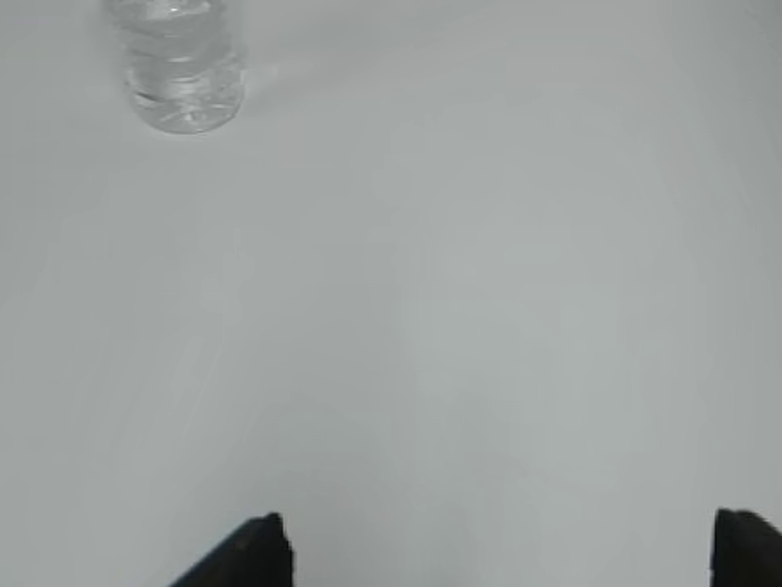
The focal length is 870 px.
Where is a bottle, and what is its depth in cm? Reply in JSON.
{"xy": [183, 57], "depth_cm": 45.5}
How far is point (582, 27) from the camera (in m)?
0.58
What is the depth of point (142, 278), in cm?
43.0
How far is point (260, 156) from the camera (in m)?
0.49
